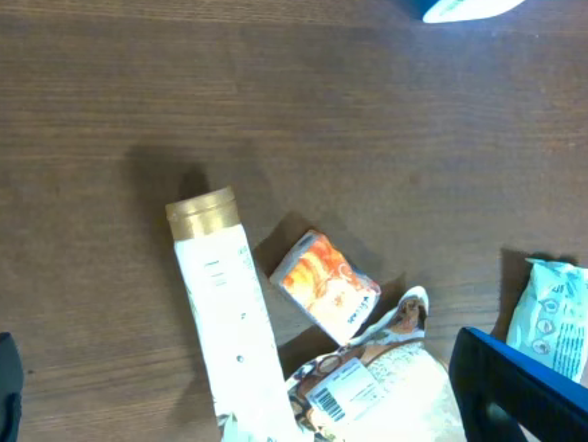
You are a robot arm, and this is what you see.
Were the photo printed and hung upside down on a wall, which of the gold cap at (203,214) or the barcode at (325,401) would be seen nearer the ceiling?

the barcode

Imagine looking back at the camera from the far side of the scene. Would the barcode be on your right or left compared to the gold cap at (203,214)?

left

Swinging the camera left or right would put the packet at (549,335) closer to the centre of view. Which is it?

right

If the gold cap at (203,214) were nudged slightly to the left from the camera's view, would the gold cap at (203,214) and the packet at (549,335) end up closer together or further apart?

further apart

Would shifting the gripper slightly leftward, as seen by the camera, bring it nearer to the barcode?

no

